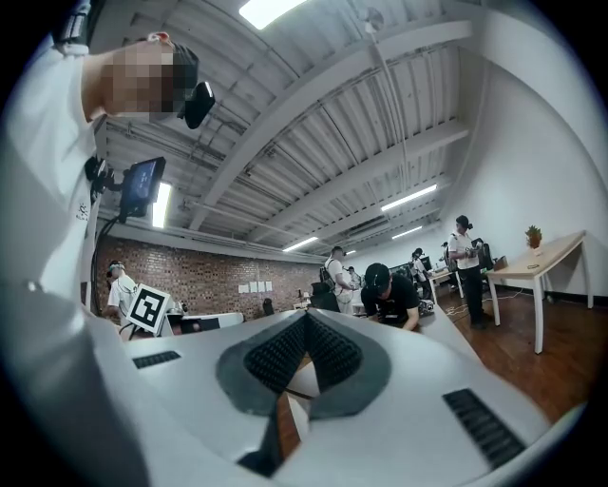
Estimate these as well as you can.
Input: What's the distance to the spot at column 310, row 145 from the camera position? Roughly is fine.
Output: 1.81 m
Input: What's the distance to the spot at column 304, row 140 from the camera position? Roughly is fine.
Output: 1.72 m
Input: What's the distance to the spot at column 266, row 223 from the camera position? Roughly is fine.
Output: 3.47 m
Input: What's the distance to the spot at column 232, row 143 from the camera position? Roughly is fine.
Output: 1.53 m
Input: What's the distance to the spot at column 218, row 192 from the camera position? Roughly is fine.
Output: 1.84 m
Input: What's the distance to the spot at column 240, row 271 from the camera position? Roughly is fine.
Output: 3.73 m
